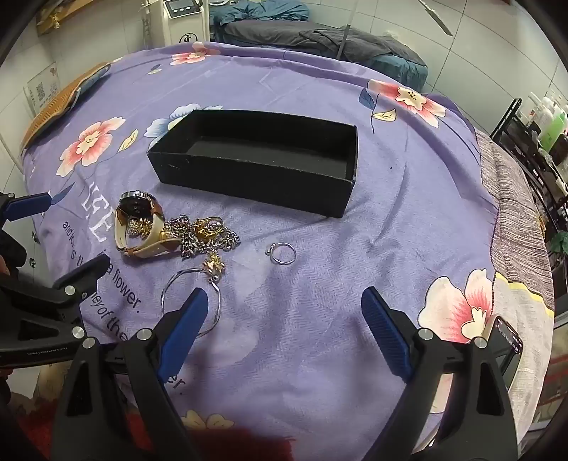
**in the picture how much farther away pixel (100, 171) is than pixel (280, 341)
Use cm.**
approx. 8.5 cm

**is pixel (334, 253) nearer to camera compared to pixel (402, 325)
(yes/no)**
no

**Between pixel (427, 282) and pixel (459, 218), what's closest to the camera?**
pixel (427, 282)

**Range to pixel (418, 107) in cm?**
approx. 31.4 cm

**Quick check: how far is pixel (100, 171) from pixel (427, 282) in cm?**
approx. 39.2 cm

